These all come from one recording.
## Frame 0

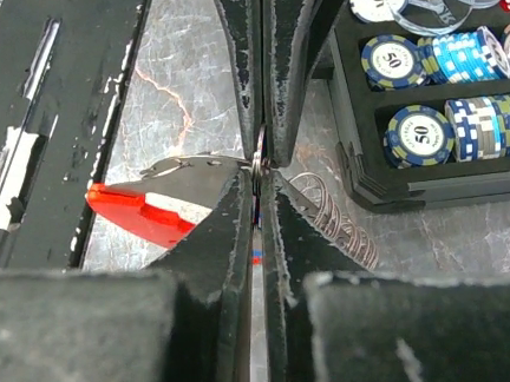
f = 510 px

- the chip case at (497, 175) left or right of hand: right
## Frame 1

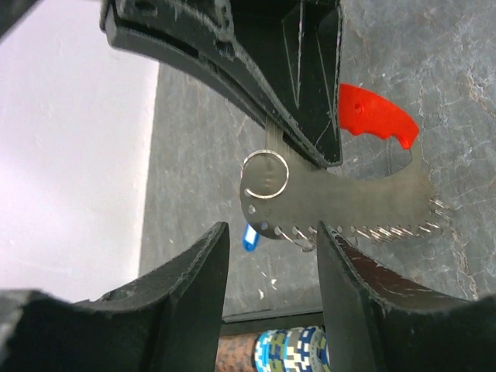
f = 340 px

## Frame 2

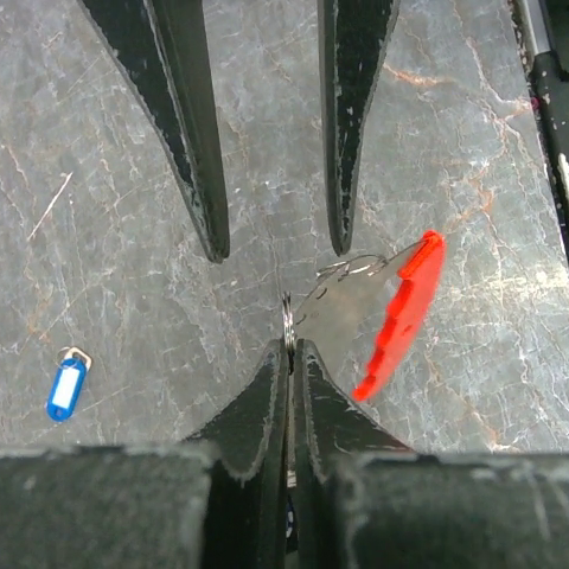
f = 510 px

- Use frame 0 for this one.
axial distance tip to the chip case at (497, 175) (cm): 8.3
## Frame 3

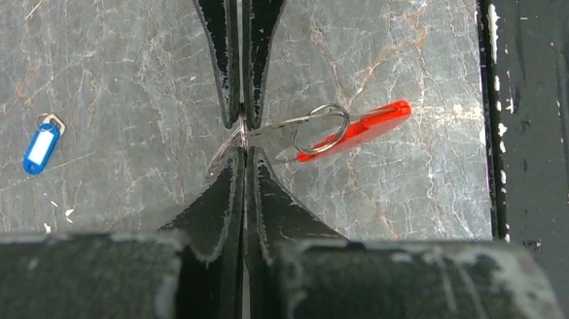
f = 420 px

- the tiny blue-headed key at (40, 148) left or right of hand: left
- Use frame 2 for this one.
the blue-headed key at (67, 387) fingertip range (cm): 30.2
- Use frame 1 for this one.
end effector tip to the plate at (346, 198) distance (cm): 5.6
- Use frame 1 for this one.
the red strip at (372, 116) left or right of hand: right
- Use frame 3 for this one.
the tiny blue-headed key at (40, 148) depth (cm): 37.5
